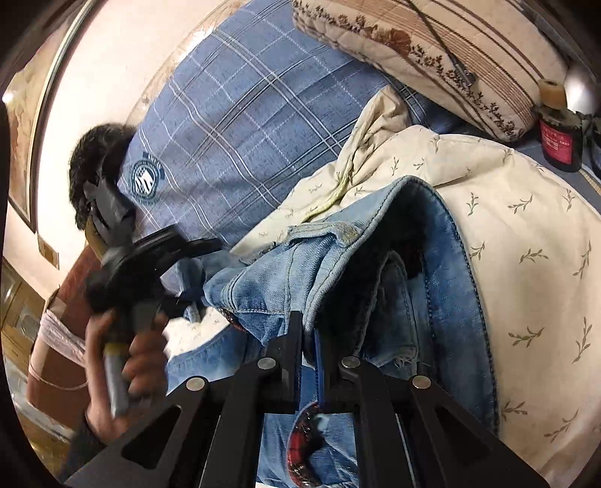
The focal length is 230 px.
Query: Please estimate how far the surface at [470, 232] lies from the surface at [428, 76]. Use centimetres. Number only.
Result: 15.7
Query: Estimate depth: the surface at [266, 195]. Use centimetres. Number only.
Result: 42.2
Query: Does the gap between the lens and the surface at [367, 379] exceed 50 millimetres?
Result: yes
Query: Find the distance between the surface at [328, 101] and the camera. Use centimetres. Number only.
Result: 31.0
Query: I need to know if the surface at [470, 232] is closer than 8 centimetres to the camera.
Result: no
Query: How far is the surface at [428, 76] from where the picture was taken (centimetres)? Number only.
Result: 14.9
